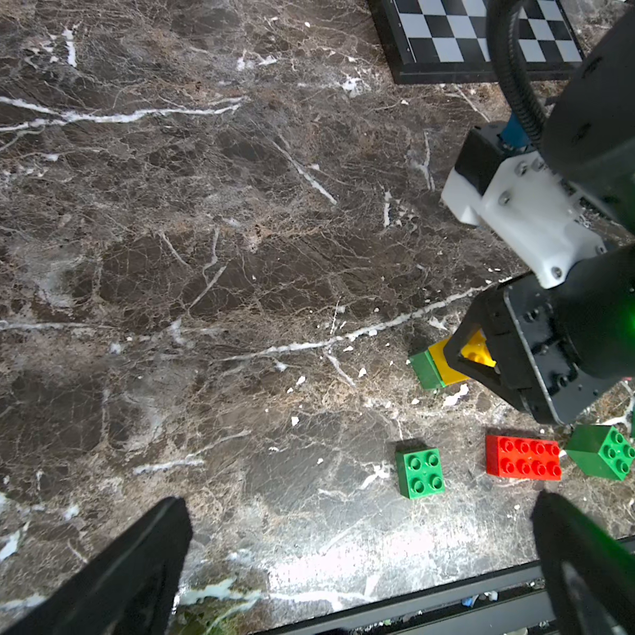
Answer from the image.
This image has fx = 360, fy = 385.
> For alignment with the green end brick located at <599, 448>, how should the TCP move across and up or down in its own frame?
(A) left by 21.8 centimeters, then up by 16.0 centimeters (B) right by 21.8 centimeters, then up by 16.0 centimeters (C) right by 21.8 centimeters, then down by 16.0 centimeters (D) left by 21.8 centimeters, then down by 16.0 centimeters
C
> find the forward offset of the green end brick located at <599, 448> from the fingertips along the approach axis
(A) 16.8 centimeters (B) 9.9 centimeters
A
